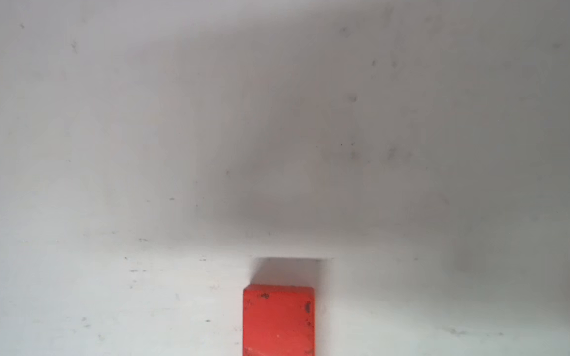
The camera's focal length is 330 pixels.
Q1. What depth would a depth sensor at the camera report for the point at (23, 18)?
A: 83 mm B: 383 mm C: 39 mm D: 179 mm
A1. D

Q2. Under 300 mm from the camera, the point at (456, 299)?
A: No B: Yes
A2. B

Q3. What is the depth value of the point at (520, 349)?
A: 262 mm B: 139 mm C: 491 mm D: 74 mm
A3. B

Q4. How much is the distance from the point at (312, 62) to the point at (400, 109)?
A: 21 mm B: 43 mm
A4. B

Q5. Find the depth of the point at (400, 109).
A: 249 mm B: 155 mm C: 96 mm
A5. B

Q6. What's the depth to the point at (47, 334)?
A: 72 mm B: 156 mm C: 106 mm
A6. B

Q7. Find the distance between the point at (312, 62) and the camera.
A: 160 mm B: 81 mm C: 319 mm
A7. A

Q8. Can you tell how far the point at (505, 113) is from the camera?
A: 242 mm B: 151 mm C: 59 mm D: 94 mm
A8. B

